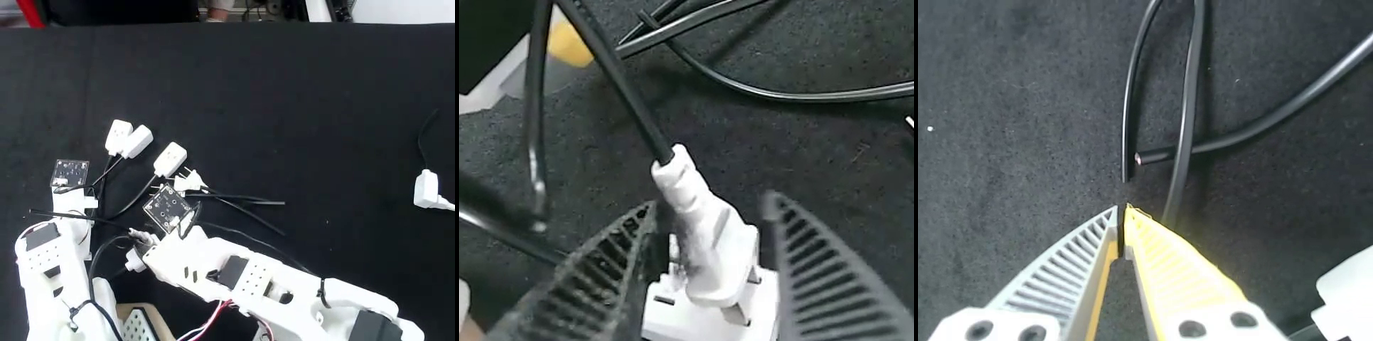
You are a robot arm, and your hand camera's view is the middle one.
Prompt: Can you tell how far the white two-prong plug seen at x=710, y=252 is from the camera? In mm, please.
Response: ~119 millimeters

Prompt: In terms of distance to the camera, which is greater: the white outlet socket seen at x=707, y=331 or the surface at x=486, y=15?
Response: The white outlet socket seen at x=707, y=331

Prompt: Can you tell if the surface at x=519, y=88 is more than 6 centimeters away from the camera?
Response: Yes

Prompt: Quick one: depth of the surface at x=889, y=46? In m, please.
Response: ~0.185 meters

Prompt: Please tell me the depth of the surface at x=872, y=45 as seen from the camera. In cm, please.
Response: ~18.7 centimeters

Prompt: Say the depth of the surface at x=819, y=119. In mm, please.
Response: ~182 millimeters

